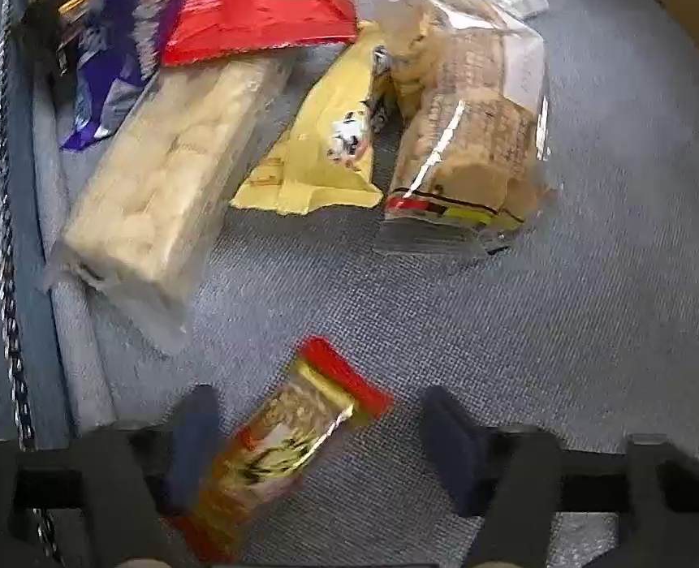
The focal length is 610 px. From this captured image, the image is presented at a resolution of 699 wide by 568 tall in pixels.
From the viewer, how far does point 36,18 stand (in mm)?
198

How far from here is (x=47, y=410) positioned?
0.487 feet

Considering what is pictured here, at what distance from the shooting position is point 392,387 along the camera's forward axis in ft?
0.571

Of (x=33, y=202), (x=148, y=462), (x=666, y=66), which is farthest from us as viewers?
(x=666, y=66)

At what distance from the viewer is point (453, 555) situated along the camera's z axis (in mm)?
154

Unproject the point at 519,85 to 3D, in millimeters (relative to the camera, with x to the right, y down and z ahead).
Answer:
(48, -55, 159)

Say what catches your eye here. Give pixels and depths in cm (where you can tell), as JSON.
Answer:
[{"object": "clear biscuit bag", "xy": [464, 126]}, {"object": "yellow packet", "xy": [322, 143], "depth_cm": 15.9}, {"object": "small gold-and-red bar", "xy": [282, 447], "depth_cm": 15.4}, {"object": "pale cracker sleeve", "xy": [172, 183], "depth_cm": 17.4}, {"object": "red packet", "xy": [265, 1], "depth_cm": 19.4}]

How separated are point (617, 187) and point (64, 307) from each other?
0.193 metres

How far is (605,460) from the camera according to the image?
88mm

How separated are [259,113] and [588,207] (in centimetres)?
11.7

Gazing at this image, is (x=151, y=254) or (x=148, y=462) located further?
(x=151, y=254)

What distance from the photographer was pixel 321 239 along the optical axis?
0.638 ft

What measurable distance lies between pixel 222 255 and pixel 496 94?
99mm

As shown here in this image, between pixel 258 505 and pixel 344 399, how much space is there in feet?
0.120

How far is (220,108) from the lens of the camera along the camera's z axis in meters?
0.185

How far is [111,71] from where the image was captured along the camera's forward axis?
0.617 ft

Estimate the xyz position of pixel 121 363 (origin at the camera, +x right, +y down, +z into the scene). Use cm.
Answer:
(-7.0, 2.5, 17.8)

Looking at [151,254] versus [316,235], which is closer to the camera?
[151,254]
